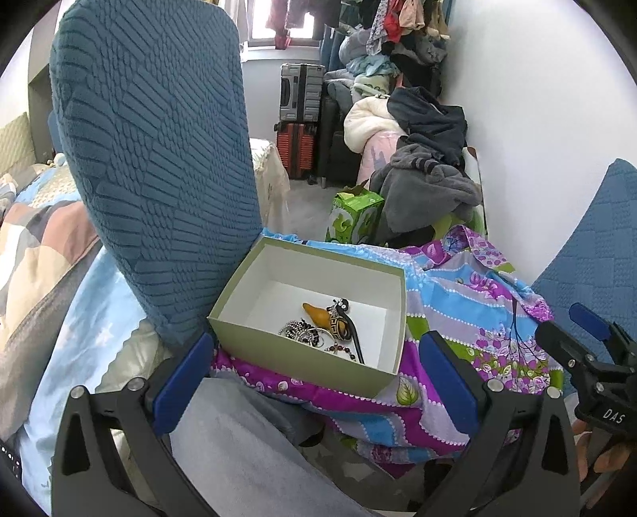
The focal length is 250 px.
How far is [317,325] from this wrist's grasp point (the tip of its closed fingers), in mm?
279

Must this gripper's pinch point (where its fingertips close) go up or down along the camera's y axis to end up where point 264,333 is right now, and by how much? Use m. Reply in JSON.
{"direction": "down", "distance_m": 0.048}

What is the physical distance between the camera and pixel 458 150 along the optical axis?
0.776 m

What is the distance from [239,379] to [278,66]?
214.1 centimetres

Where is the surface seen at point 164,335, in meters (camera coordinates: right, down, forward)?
(-0.181, 0.088, 0.245)

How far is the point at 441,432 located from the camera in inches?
10.49

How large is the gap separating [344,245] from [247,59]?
1950 mm

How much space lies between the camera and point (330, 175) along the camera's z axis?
60.95 inches

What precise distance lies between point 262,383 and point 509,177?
1.004 meters

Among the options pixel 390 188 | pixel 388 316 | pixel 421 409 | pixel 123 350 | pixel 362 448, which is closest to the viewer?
pixel 123 350

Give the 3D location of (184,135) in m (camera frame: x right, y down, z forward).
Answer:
(-0.153, -0.148, 0.228)

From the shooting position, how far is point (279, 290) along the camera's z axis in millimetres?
455

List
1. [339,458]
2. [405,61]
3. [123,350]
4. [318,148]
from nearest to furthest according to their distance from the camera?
[123,350] < [339,458] < [405,61] < [318,148]

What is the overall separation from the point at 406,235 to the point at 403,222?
0.061 metres

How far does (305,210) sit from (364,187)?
0.514 meters

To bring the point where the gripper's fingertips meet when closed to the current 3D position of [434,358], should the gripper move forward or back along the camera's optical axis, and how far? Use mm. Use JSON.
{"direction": "back", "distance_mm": 42}

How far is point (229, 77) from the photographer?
0.975 ft

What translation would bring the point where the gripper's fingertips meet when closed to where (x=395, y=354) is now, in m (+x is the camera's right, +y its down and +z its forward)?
(0.101, 0.080, 0.149)

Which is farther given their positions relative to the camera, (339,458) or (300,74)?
(300,74)

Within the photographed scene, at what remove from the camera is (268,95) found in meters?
1.720

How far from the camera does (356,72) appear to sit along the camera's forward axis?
117.3 cm

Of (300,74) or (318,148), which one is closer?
(300,74)

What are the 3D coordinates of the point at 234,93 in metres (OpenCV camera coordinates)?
(-0.136, -0.284, 0.324)

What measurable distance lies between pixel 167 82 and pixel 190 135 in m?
0.080

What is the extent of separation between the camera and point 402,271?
0.363 m

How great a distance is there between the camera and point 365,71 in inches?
43.78

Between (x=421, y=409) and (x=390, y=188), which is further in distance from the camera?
(x=390, y=188)
